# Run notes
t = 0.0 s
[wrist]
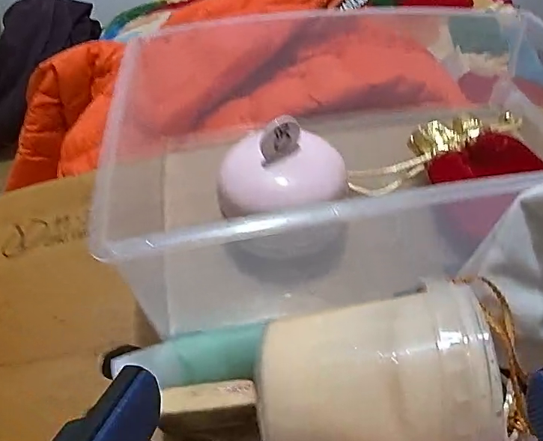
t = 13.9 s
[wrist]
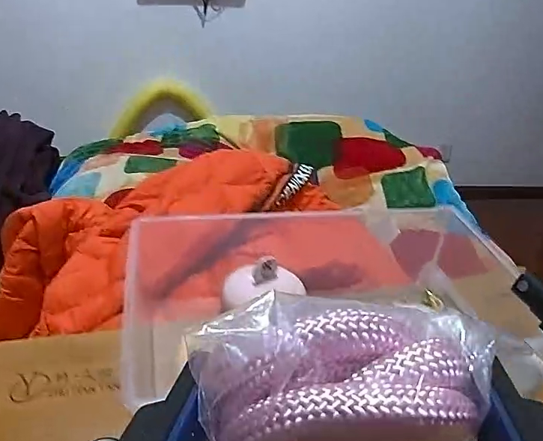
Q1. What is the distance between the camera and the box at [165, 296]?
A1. 33.9 cm

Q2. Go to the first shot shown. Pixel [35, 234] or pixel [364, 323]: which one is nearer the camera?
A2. Pixel [364, 323]

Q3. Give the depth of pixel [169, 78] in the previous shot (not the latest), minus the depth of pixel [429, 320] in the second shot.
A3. 16.1 cm

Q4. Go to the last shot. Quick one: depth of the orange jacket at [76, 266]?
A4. 42.1 cm

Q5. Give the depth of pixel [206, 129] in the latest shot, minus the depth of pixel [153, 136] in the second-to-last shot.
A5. 90.3 cm

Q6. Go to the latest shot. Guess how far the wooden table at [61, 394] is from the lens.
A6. 26.4 cm

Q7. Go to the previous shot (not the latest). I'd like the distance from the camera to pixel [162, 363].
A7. 17.0 cm

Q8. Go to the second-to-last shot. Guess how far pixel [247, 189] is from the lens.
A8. 19.7 cm

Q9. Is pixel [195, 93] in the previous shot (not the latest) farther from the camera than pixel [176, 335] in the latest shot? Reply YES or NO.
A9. NO

